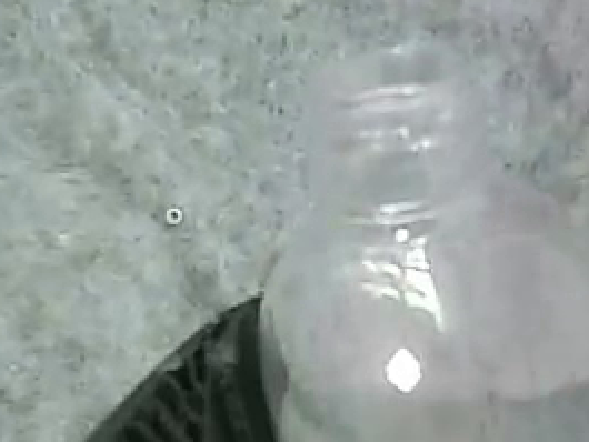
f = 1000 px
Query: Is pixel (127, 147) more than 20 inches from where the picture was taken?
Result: no
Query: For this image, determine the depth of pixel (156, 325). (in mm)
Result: 170
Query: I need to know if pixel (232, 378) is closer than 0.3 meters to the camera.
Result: yes
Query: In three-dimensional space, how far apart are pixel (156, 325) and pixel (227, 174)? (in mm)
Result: 27
